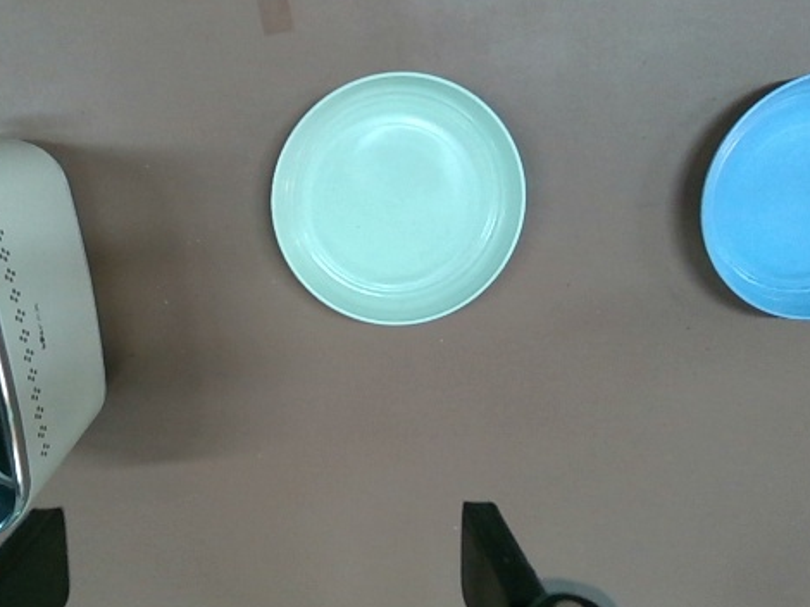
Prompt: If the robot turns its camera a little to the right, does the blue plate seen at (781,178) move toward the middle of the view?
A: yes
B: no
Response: A

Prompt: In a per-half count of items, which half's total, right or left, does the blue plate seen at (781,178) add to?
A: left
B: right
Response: B

